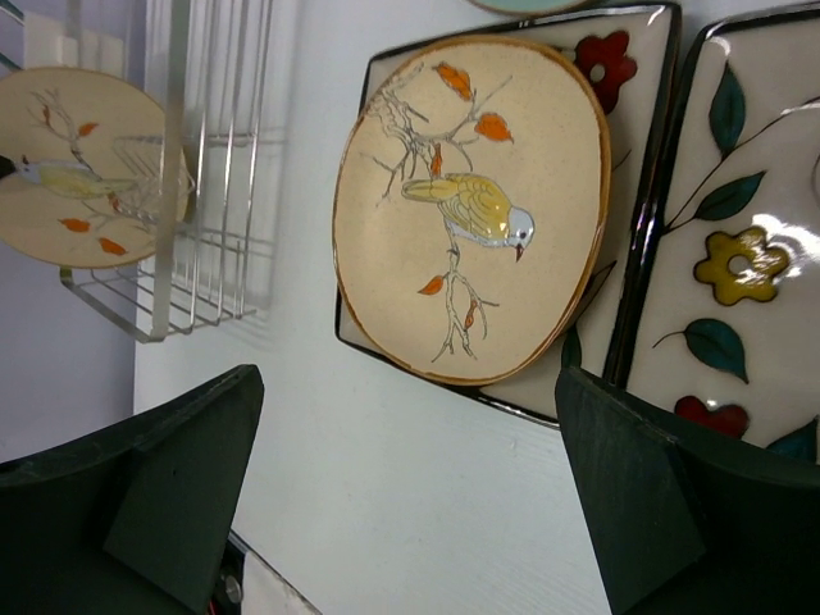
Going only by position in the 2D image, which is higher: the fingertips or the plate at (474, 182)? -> the plate at (474, 182)
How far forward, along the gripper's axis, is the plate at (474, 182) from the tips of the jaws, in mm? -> 164 mm
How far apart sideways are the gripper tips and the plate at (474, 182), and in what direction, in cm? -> 3.9 cm right
